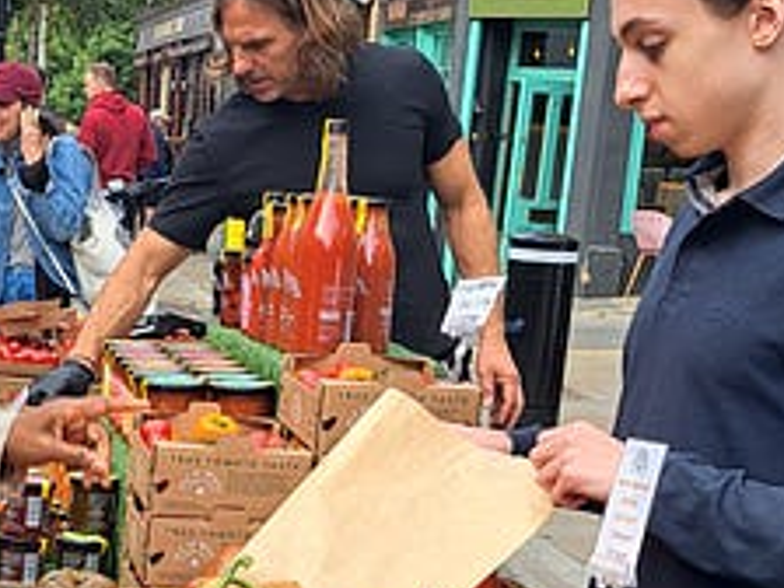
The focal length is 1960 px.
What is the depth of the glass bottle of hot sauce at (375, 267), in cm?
490.2
